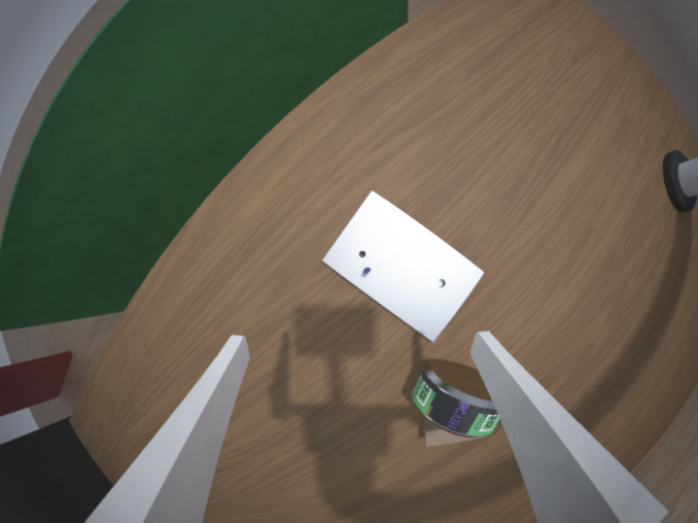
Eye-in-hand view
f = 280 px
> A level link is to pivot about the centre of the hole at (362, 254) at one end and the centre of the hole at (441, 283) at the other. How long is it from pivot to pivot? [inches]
3 inches
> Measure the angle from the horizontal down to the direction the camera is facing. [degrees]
82°
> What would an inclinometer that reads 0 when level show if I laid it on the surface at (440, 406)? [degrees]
41°
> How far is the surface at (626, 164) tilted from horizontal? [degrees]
0°
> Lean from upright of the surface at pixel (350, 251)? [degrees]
90°
